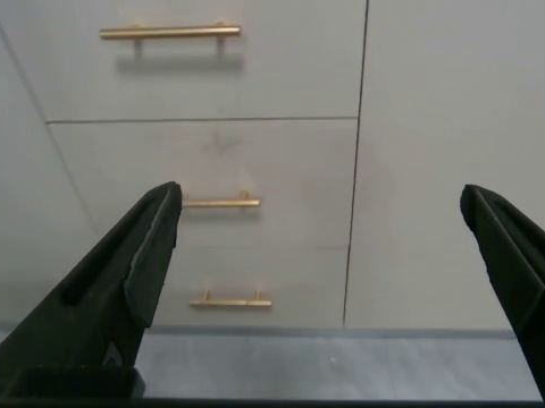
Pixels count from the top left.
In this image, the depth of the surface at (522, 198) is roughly 543 mm.
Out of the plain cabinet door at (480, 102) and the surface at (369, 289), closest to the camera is the plain cabinet door at (480, 102).
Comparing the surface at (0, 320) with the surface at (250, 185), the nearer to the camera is the surface at (250, 185).
